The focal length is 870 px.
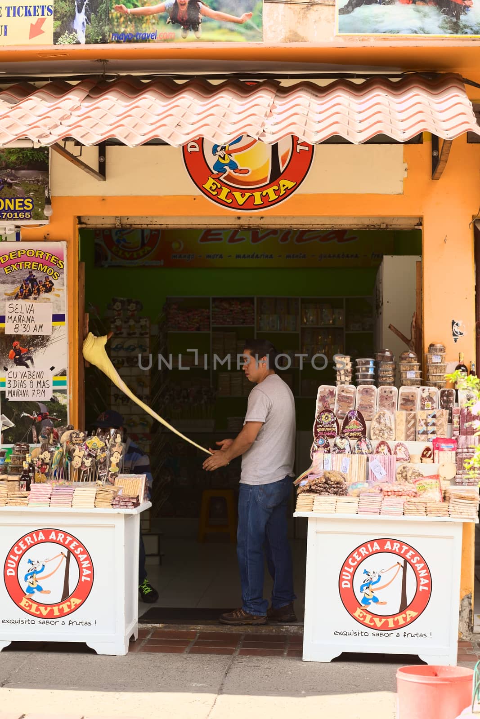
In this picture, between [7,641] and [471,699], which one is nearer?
[471,699]

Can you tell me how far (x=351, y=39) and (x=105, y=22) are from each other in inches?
64.4

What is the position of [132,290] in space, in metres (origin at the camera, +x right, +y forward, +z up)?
(-1.36, 10.88, 0.87)

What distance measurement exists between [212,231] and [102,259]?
55.5 inches

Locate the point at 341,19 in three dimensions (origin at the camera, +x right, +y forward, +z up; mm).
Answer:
(666, 5672, 2228)

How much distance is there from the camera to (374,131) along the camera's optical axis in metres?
4.74

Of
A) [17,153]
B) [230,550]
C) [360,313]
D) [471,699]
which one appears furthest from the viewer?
[360,313]

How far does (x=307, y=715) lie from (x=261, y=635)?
142 cm

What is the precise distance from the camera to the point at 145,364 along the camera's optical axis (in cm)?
873

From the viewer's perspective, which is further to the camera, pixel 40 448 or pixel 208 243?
pixel 208 243

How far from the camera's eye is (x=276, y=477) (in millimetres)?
6129

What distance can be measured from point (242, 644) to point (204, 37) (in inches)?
156

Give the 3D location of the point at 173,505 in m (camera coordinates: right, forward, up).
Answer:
(-0.76, 9.93, -1.68)

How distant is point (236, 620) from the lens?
6.04 m

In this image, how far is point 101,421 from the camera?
682 cm

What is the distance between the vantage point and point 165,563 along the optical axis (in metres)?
8.19

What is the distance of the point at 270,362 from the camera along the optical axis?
6.38m

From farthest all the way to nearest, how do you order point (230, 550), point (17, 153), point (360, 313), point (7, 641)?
point (360, 313) > point (230, 550) > point (17, 153) > point (7, 641)

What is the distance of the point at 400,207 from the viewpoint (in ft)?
20.8

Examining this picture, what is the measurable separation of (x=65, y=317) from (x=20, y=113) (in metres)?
1.79

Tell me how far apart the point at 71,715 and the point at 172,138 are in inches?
122

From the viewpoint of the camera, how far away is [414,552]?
5176mm

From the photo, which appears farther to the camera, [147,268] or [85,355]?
[147,268]
